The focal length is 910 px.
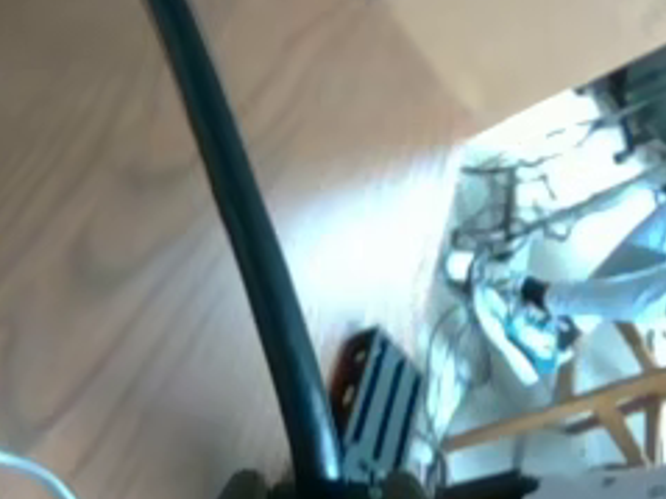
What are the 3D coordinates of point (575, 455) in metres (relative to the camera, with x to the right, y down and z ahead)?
(0.607, 0.514, 2.296)

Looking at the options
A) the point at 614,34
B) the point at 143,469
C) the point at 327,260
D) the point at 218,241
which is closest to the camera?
the point at 143,469

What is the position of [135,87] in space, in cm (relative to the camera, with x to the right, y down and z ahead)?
(-12.4, -10.2, 56.3)

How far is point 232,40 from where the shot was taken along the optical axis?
65.8cm

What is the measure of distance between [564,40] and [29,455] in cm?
64.0

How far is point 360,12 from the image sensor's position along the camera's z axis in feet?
2.721

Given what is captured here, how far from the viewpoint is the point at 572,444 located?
2.295m

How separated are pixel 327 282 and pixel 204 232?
0.117 metres

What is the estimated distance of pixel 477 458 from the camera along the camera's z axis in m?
2.286

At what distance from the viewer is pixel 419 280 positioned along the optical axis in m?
0.748

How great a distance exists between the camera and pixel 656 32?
0.836 meters

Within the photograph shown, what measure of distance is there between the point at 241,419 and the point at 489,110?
513 mm

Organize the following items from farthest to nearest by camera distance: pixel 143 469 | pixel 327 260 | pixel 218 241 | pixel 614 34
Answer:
1. pixel 614 34
2. pixel 327 260
3. pixel 218 241
4. pixel 143 469

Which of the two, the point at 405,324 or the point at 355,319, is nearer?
the point at 355,319

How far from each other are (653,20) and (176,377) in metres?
0.572

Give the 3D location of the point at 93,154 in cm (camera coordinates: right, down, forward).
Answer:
(-13.8, -5.5, 51.8)

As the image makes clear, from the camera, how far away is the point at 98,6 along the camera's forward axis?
0.563 meters

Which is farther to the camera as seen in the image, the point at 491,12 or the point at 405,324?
the point at 491,12

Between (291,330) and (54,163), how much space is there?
0.427 metres

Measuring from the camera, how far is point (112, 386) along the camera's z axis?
1.561 ft

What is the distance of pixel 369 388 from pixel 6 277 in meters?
0.258

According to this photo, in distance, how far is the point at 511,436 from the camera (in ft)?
7.413

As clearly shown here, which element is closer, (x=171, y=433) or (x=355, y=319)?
(x=171, y=433)
